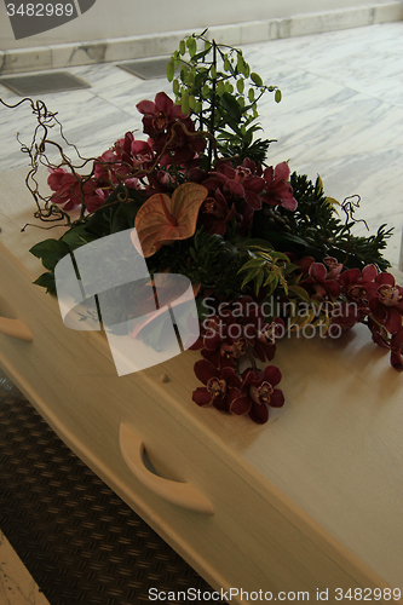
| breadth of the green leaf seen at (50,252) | 0.07 m |
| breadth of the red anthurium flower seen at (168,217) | 0.10 m |
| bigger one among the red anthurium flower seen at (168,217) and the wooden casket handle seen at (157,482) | the wooden casket handle |
